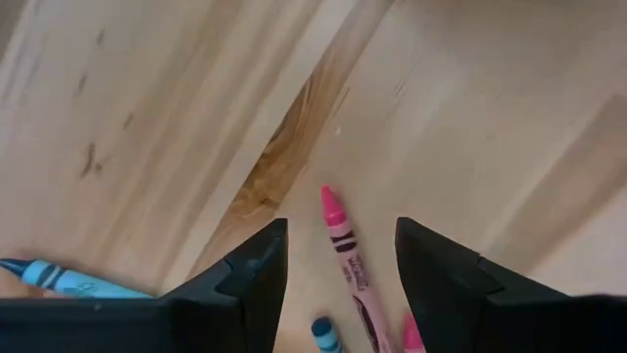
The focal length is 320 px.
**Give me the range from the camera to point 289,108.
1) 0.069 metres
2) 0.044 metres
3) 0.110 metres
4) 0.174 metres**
3) 0.110 metres

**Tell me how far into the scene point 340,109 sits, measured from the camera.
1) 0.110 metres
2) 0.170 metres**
1) 0.110 metres

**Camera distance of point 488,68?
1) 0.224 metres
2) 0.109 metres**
2) 0.109 metres

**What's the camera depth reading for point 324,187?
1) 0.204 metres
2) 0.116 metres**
2) 0.116 metres

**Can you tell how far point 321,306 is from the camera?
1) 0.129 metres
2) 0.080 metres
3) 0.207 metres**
1) 0.129 metres

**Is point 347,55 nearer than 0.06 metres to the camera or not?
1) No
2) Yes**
1) No

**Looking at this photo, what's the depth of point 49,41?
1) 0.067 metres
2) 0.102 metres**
2) 0.102 metres

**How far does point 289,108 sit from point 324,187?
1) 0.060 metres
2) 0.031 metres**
2) 0.031 metres

